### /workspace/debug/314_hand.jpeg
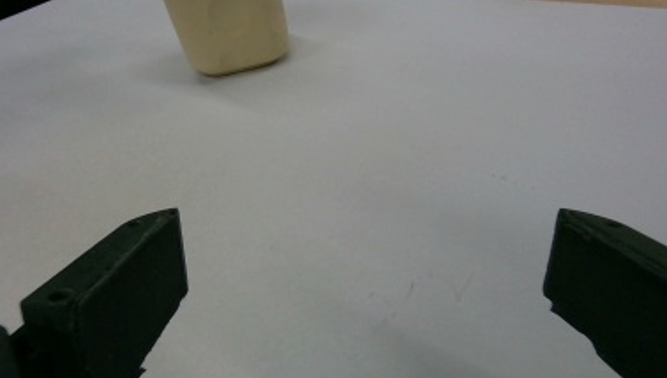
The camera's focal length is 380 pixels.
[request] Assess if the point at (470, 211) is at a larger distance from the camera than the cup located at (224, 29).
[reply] nope
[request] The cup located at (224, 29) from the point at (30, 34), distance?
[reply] Looks like 31.9 cm.
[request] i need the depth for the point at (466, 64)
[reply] It's 27.6 cm away.
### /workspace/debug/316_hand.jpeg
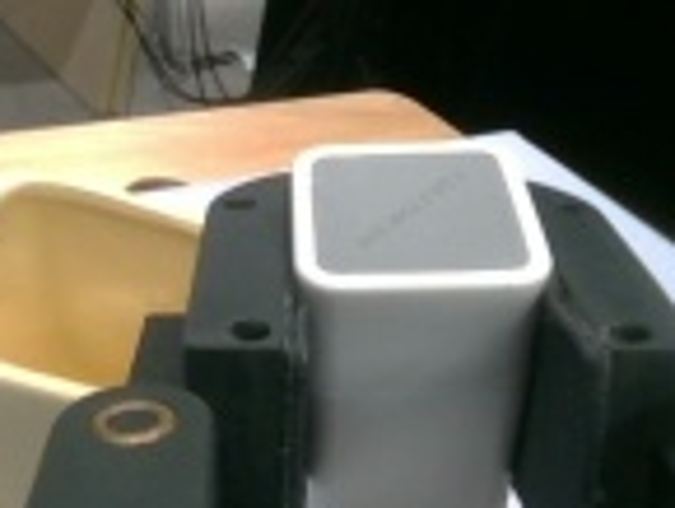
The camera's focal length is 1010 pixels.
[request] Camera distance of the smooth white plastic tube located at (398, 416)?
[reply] The depth is 9.2 cm.
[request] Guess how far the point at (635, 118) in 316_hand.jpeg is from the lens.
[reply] Around 142.7 cm.
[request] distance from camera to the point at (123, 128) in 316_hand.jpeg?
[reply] I'd estimate 56.9 cm.
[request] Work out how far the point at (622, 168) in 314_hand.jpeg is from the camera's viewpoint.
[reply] Roughly 18.9 cm.
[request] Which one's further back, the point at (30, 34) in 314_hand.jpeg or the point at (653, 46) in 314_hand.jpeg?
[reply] It's the point at (30, 34) in 314_hand.jpeg.
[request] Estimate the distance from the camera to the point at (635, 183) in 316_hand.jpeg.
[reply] The point at (635, 183) in 316_hand.jpeg sits about 145.0 cm away.
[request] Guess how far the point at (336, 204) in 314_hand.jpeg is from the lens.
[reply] Around 19.5 cm.
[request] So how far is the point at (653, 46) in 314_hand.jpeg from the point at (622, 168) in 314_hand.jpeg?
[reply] Just about 13.7 cm.
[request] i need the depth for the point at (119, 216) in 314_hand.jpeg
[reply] I'd say 20.7 cm.
